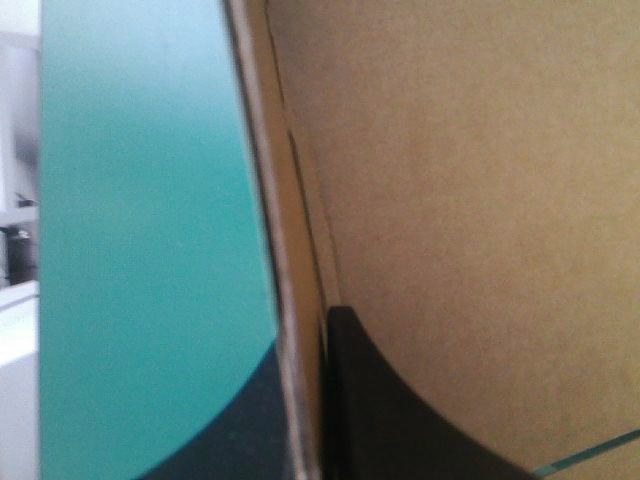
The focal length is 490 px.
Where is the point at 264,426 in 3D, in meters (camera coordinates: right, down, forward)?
(-0.007, 0.030, 0.071)

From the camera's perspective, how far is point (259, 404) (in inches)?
3.04

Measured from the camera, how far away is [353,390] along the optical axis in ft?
0.266

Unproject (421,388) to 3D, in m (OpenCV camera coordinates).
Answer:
(0.036, 0.060, 0.172)

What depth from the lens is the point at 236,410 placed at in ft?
0.248

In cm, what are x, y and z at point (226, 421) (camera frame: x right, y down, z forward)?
(-1.3, 3.0, 7.3)

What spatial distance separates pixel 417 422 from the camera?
7.1 cm

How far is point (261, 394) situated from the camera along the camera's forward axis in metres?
0.080

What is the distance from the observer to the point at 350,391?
0.265 ft

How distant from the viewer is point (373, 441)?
0.066m

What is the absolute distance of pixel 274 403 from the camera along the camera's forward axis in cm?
7.7

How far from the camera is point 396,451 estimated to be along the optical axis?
2.49 inches
